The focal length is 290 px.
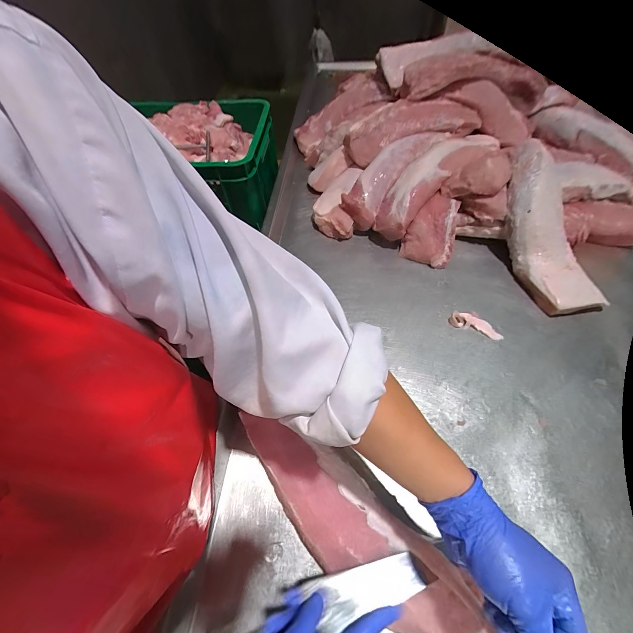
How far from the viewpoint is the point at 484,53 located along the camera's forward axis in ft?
3.90

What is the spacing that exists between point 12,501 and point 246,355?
15.4cm

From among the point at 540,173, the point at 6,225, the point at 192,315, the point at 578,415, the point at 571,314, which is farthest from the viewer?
the point at 540,173

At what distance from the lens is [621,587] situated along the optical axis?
38.0 cm

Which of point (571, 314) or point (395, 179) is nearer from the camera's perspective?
point (571, 314)

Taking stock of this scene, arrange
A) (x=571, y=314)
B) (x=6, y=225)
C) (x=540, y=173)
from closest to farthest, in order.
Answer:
(x=6, y=225) → (x=571, y=314) → (x=540, y=173)

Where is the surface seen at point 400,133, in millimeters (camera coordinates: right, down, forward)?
(262, -568, 905)

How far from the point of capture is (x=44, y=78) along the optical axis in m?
0.14

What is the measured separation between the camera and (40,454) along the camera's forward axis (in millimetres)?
160

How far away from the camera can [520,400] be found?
1.733 feet

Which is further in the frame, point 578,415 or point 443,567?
point 578,415

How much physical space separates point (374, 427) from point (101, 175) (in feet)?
0.89

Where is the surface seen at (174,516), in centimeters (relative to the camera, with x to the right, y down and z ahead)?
(-12.3, 17.3, 25.2)

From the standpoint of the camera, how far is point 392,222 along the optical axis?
0.71 meters

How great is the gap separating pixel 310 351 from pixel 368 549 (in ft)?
0.96

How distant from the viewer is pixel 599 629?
35.8 cm

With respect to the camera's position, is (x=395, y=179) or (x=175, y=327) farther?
(x=395, y=179)

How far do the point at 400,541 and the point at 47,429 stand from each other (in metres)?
0.39

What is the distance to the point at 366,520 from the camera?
382mm

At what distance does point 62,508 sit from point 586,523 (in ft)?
2.04

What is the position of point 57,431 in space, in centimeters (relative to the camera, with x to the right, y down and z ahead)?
(-14.9, 6.6, 16.8)

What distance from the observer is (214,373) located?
9.89 inches

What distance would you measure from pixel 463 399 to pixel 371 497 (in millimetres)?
251
